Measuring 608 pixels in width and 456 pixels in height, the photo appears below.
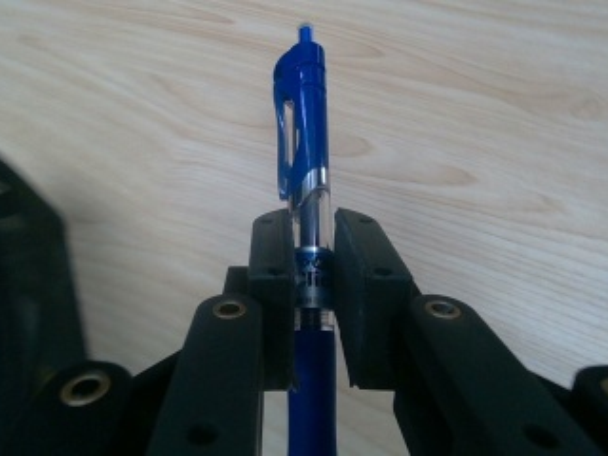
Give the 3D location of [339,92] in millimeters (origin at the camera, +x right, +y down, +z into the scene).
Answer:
(19, -74, 227)

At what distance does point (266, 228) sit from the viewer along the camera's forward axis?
0.095m

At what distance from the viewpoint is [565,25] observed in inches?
9.24

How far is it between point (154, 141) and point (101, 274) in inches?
3.09

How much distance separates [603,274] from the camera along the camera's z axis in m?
0.175

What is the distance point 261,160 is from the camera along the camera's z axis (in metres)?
0.211

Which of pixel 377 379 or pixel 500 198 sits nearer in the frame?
pixel 377 379

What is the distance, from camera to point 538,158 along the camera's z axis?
0.200 metres

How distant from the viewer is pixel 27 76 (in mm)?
254

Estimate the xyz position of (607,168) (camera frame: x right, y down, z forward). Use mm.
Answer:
(135, -27, 195)

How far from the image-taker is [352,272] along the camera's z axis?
82 mm

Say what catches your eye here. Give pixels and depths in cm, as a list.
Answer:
- blue click pen (304, 143): 9.6 cm
- black case (12, 285): 13.0 cm

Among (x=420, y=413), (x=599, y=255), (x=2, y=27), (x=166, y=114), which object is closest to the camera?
(x=420, y=413)

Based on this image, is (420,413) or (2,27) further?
(2,27)

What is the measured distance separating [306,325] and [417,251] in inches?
4.24

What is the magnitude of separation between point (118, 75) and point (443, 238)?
0.212 m

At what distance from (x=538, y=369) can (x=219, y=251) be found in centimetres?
13.7

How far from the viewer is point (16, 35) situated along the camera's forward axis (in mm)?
275
